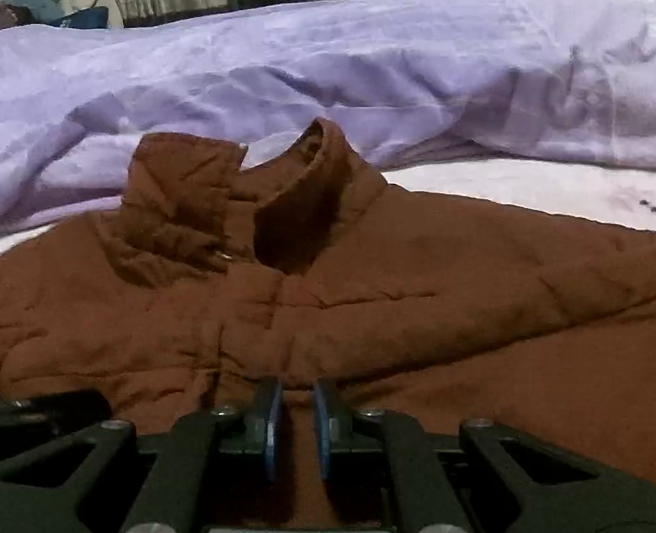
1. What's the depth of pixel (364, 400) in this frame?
about 14.8 centimeters
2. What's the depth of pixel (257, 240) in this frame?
about 25.3 centimeters
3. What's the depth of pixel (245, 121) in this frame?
about 41.9 centimeters
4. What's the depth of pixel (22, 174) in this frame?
about 40.6 centimeters
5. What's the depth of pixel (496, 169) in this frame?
about 37.1 centimeters
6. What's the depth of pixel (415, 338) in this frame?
about 16.3 centimeters
